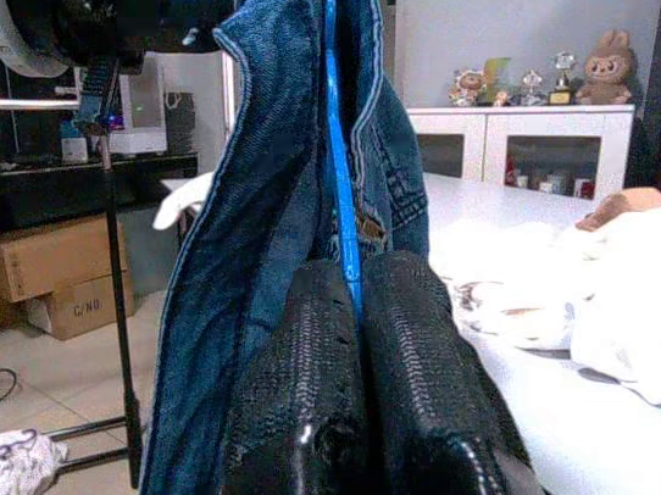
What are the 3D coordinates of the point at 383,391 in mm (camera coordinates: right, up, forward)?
(7, -19, 65)

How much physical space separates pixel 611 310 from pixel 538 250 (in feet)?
0.376

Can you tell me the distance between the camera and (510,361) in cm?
32.2

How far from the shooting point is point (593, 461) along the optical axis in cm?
23.5

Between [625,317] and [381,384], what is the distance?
1.044 ft

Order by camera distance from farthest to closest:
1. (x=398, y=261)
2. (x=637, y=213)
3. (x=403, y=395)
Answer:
(x=637, y=213) → (x=398, y=261) → (x=403, y=395)

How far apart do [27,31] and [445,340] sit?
0.771ft

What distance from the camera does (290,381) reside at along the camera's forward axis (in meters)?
0.061

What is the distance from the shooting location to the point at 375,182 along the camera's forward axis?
6.44 inches

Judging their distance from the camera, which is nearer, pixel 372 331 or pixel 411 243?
pixel 372 331

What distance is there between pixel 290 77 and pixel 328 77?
1.2 centimetres

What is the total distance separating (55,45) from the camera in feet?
0.705

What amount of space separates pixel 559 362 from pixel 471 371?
0.293m

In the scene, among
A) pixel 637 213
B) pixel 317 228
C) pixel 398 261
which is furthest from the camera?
pixel 637 213

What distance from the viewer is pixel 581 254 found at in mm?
426

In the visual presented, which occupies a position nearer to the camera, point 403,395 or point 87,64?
point 403,395

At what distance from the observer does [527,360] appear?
324 mm

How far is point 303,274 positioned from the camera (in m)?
0.084

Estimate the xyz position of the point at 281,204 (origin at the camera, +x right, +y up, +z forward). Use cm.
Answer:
(-1.6, 1.4, 15.2)

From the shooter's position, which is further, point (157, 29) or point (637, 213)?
point (637, 213)

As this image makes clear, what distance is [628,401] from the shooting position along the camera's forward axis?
0.279 metres

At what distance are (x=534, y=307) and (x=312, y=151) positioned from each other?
0.278 m

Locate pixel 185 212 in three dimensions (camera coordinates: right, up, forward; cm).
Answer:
(-28.6, 6.8, 94.9)
